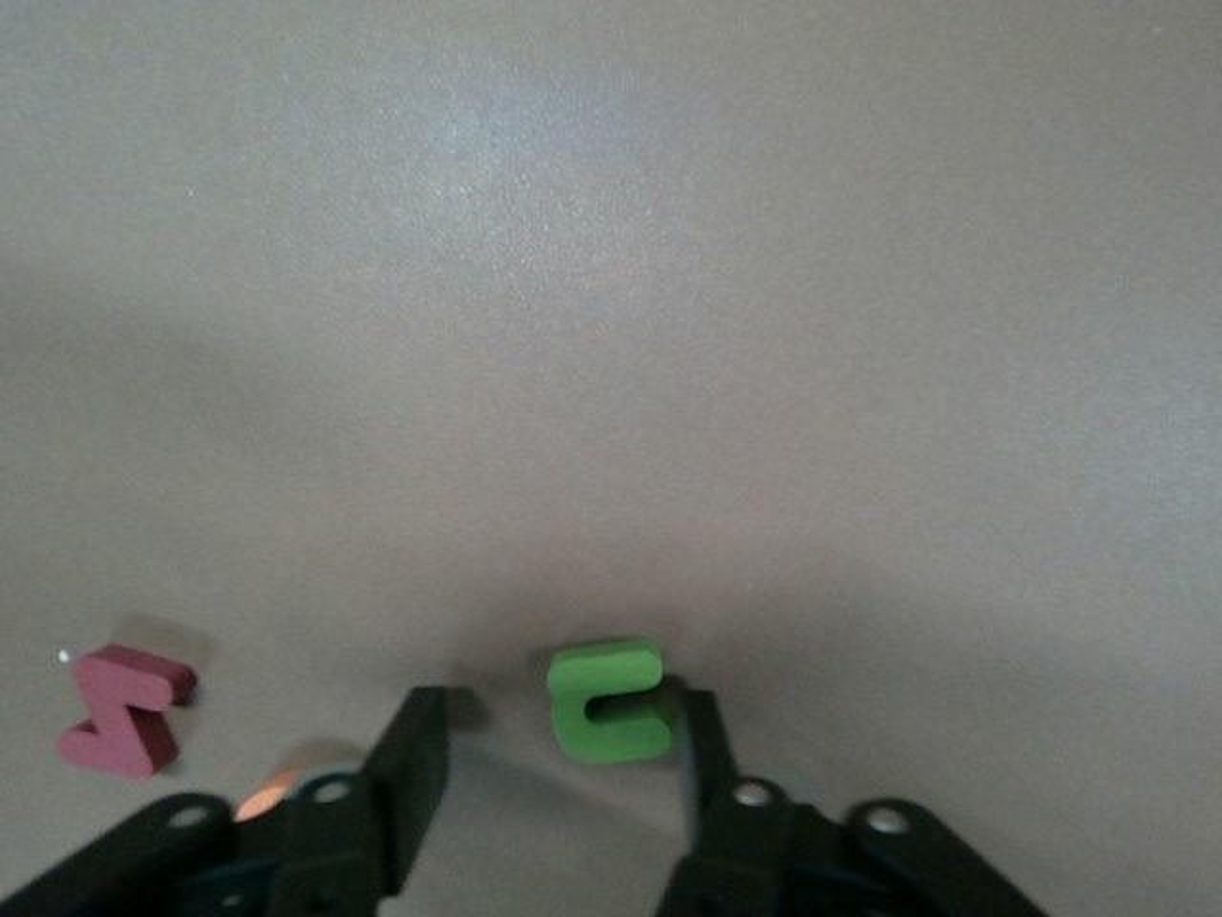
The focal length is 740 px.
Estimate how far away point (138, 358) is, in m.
0.158
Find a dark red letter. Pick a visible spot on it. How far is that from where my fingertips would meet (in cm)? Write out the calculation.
Where the fingertips would meet: at (567, 730), depth ~ 16.4 cm
Dark red letter: at (125, 711), depth ~ 15.6 cm
Ahead = object depth - fingertip depth = 15.6 - 16.4 = -0.8 cm
Right of the fingertips ~ -9.4 cm
Down from the fingertips ~ -0.6 cm
Straight-line distance = sqrt(ahead**2 + right**2 + down**2) = sqrt((-0.8)**2 + (-9.4)**2 + (-0.6)**2) = 9.5 cm
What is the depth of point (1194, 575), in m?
0.155
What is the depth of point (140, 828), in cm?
10.2
